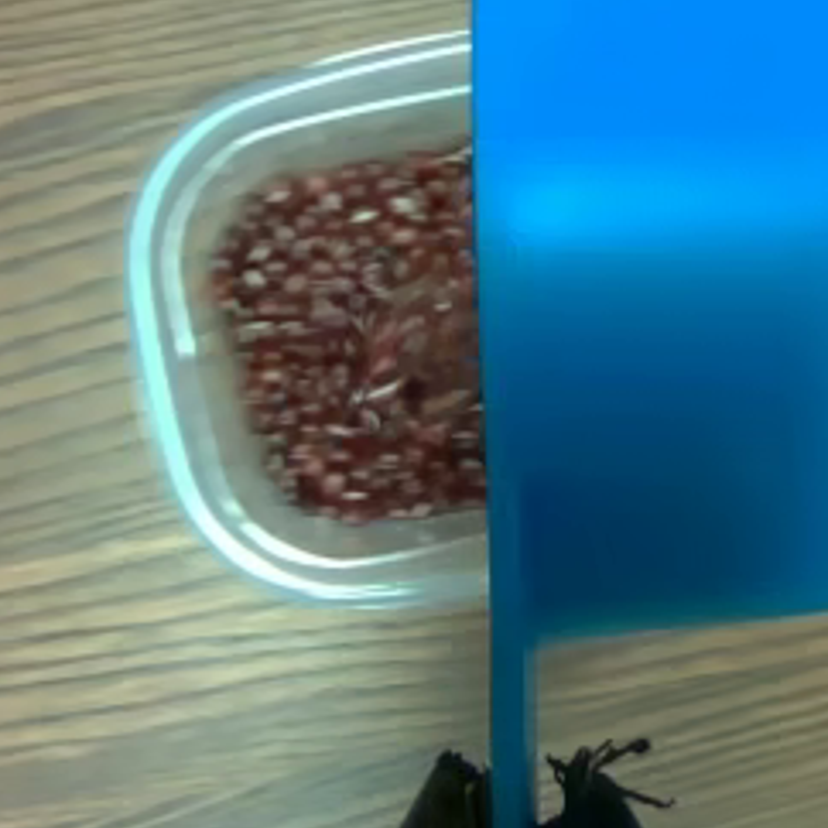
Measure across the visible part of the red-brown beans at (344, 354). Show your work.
Actual size ≈ 8.3 cm
Edges: (337, 167), (352, 522)
Size in the image = √((352 - 337)² + (522 - 167)²) = 355 px
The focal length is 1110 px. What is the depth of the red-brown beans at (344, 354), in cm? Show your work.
Distance from the camera = focal length · actual size / size in the image = 1110 · 8.3 / 355 = 26.0 cm
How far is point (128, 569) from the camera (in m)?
0.301
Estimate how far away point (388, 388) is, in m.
0.264
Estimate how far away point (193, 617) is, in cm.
30.3
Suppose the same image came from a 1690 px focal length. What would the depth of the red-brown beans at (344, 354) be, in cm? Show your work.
Distance from the camera = focal length · actual size / size in the image = 1690 · 8.3 / 355 = 39.5 cm
